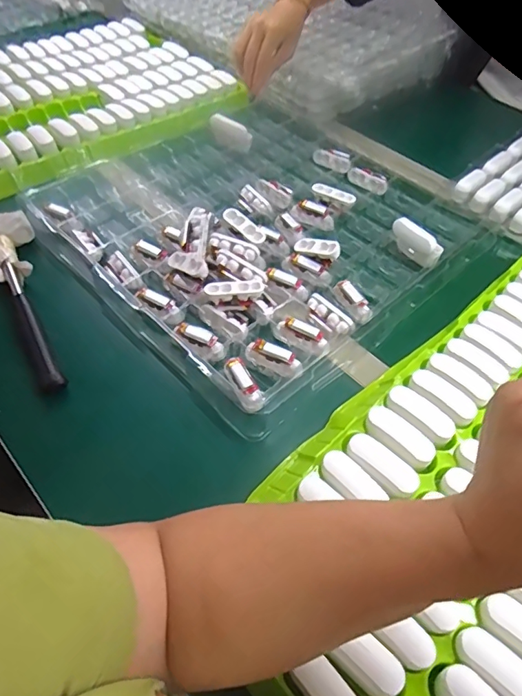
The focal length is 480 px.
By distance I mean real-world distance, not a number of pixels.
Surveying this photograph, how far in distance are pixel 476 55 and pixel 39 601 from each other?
3.363 ft

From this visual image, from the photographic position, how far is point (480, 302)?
542mm

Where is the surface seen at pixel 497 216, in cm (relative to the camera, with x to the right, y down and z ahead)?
(31.7, -17.7, 64.7)

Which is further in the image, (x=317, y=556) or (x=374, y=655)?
(x=374, y=655)

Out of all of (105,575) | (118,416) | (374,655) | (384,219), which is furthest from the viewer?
(384,219)

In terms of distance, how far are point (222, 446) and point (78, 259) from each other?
291 mm

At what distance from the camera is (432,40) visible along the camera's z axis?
786 mm

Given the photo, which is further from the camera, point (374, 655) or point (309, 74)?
point (309, 74)

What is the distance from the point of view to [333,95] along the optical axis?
0.734 metres

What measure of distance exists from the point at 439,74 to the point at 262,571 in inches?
36.51

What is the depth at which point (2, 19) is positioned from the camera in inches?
37.14

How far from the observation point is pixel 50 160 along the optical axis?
26.71 inches

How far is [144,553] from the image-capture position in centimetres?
26.8

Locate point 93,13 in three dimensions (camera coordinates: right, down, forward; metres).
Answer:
(-0.347, -0.693, 1.002)

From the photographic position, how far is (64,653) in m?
0.200

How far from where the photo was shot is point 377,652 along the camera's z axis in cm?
33.0

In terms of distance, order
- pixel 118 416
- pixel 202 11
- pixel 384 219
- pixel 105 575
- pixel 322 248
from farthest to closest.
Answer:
pixel 202 11 → pixel 384 219 → pixel 322 248 → pixel 118 416 → pixel 105 575

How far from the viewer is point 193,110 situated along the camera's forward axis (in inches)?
30.49

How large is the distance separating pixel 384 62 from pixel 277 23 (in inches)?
7.25

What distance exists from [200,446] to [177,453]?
24 millimetres

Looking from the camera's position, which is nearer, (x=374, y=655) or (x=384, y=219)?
(x=374, y=655)

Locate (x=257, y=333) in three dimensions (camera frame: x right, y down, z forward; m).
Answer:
(-0.003, -0.016, 0.514)

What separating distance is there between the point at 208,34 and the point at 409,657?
905mm
